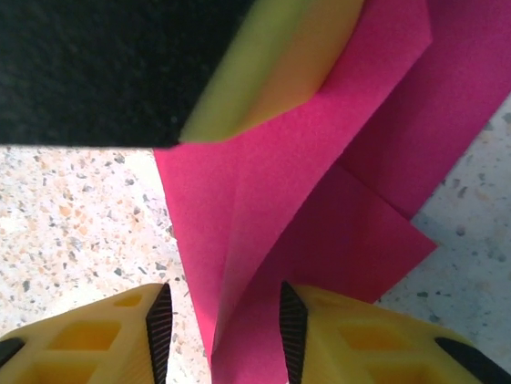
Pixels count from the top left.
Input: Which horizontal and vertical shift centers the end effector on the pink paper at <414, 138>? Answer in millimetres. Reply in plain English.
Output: Before approaching the pink paper at <414, 138>, the arm must first move 44 mm right and 42 mm up.
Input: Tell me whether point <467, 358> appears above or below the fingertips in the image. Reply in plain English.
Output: In the image, point <467, 358> is below the fingertips.
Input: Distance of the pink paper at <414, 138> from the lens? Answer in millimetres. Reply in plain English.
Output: The pink paper at <414, 138> is at a depth of 84 mm.
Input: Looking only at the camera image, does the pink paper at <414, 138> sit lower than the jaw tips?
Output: No.
